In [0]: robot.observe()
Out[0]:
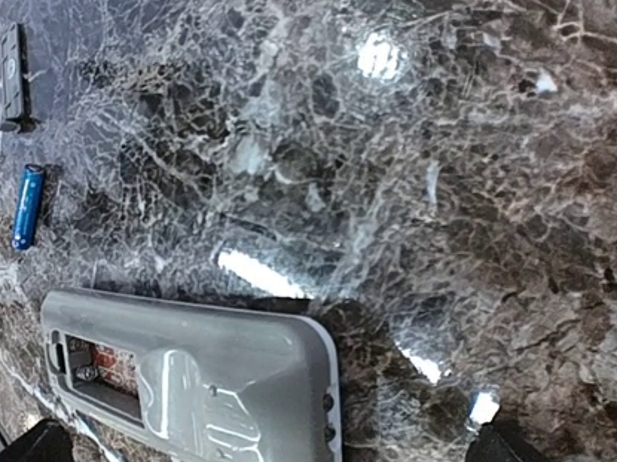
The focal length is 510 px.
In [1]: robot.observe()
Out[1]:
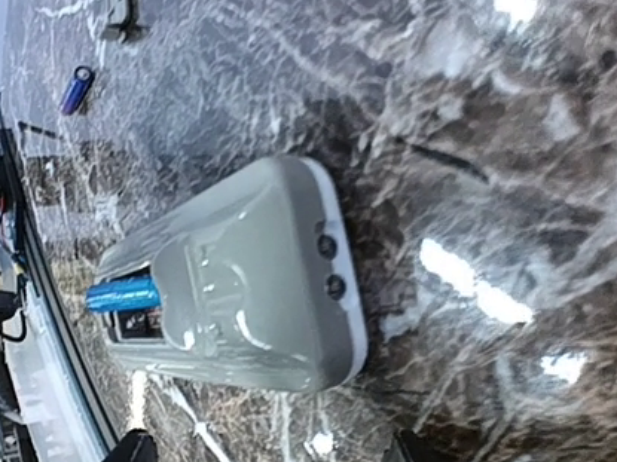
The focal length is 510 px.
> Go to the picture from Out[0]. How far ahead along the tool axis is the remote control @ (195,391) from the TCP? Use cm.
2.7 cm
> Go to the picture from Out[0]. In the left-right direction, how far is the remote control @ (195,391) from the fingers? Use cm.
left by 2.0 cm
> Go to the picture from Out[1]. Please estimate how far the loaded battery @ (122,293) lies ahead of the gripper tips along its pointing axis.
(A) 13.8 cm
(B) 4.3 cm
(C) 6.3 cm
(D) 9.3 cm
C
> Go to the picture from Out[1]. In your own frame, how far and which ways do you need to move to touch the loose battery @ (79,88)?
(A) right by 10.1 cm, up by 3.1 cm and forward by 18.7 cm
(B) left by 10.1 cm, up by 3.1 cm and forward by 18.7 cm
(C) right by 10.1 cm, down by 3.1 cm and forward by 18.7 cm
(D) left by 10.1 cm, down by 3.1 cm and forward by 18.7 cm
B
